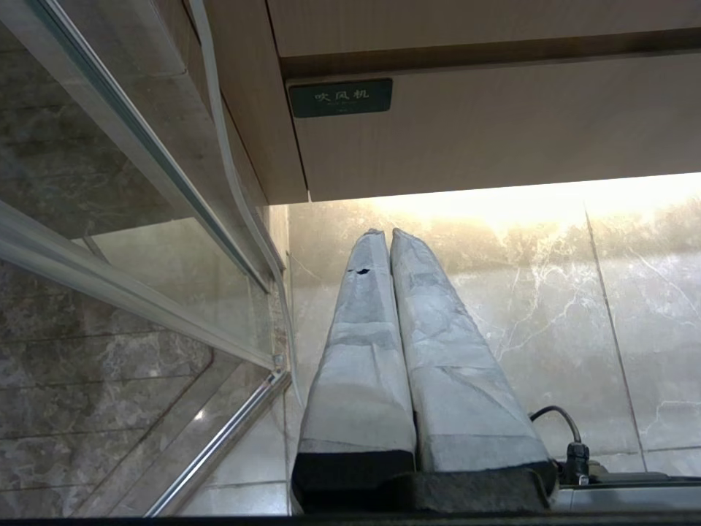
**Need depth of the small dark label at x=339, y=97 from the camera. Give it in m. Answer in a sentence.**
The depth is 0.465 m.

**Need depth of point x=248, y=95 from the camera. Give it in m. Answer in a sentence.**
The depth is 0.450 m.

**Need depth of point x=558, y=319 from the camera. Give it in m. Answer in a sentence.**
The depth is 0.870 m.

**Need depth of point x=199, y=361 from the camera. Give it in m. Answer in a sentence.**
The depth is 0.838 m.

